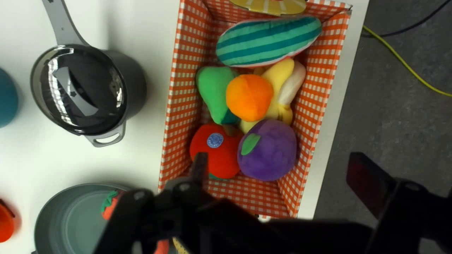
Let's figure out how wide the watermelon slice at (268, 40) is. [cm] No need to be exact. Around 4 cm across.
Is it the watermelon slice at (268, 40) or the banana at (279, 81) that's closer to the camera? The watermelon slice.
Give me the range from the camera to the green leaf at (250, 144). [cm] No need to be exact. The depth is 29 cm.
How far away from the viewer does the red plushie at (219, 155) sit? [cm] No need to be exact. Its depth is about 34 cm.
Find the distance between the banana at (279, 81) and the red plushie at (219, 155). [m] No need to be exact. Close to 0.12 m.
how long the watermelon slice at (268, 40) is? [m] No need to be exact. Best guess, 0.12 m.
